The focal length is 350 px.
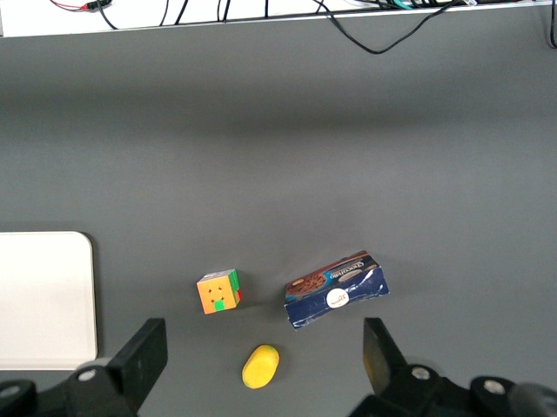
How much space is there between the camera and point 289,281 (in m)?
0.628

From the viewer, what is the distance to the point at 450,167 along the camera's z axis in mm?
611

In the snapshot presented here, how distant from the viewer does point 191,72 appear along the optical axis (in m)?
0.614

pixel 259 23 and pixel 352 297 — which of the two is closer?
pixel 352 297

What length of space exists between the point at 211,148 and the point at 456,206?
0.446m

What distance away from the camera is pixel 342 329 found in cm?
62.7

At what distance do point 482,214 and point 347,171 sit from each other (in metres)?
0.250

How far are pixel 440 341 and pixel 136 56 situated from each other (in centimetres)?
74.7

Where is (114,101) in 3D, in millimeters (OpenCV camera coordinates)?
(-302, -187, 620)

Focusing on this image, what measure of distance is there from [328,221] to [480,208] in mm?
269

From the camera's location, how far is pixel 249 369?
1.967 ft

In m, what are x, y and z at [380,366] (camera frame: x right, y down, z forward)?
(0.032, 0.053, 0.113)

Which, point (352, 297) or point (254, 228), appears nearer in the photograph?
point (352, 297)

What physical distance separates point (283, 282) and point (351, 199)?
195mm

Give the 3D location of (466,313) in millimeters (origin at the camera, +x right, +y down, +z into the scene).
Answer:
(326, 192, 621)

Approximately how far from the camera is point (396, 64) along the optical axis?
0.603 meters

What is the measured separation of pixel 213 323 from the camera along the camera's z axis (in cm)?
63.2

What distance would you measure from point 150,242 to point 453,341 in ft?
1.893

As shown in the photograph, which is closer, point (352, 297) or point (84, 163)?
point (352, 297)

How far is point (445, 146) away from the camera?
61.0 cm

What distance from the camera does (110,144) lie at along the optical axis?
0.624 meters
